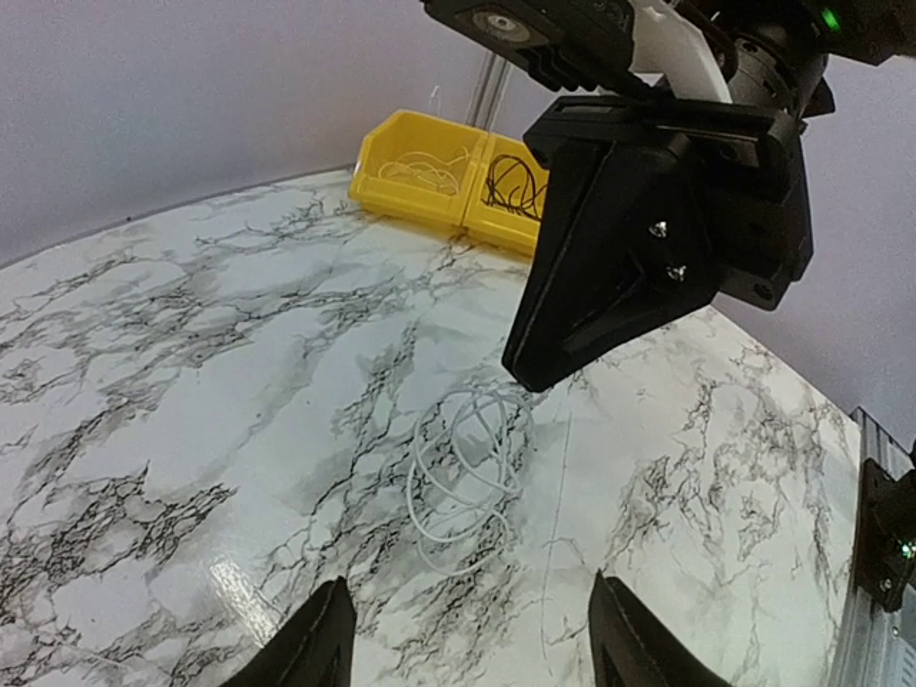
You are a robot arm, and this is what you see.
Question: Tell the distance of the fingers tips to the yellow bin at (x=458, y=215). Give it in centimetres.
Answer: ~42 cm

